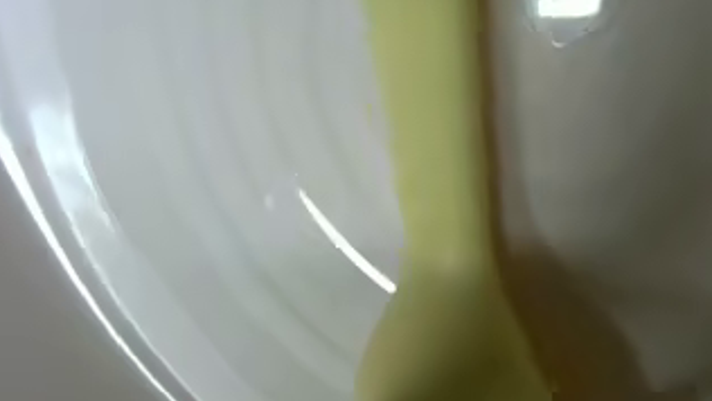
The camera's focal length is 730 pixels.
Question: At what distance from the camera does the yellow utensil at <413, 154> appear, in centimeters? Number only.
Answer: 8.3

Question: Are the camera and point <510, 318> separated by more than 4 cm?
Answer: Yes.

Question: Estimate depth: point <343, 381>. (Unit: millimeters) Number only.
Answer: 102

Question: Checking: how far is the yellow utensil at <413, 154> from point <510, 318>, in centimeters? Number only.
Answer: 2.2

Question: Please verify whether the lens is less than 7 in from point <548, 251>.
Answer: Yes.

